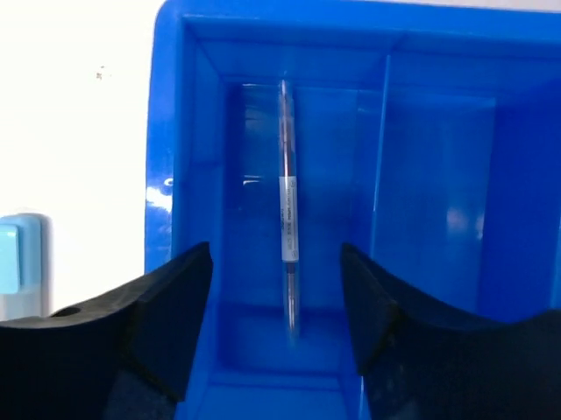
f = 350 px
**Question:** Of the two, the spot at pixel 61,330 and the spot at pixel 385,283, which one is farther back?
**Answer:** spot at pixel 385,283

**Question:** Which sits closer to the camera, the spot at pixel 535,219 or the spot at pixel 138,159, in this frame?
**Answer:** spot at pixel 535,219

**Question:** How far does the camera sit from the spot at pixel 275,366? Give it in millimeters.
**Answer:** 215

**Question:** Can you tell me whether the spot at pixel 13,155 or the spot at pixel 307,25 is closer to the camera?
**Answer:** spot at pixel 307,25

